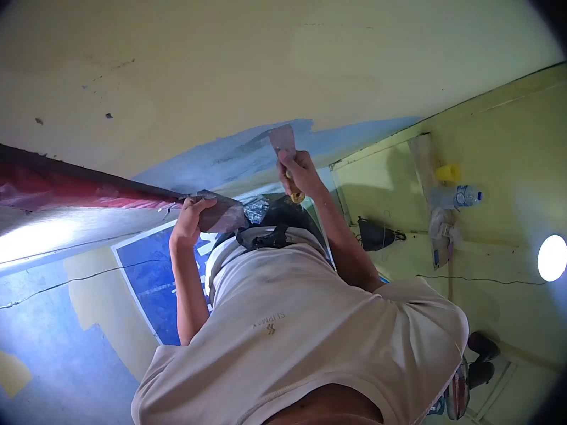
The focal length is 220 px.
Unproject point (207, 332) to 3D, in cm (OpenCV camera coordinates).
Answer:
(-9.5, 15.4, 23.6)

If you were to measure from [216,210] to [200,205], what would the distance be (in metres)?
0.040

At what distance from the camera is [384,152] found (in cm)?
129.2

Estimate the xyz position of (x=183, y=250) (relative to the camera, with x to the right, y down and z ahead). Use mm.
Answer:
(-205, 79, 408)

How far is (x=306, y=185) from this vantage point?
0.447m

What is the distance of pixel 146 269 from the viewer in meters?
1.851

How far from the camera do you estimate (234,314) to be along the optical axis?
25.2 centimetres

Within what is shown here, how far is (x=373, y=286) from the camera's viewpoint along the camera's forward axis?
0.431 metres

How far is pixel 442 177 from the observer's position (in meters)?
0.800

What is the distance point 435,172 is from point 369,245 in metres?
1.000

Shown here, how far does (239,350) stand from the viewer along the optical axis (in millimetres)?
195

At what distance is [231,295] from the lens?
0.300 metres

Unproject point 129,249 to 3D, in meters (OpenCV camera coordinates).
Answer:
(-1.649, 0.411, 1.888)

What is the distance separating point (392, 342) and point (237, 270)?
0.987ft

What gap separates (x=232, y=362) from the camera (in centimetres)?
18.2
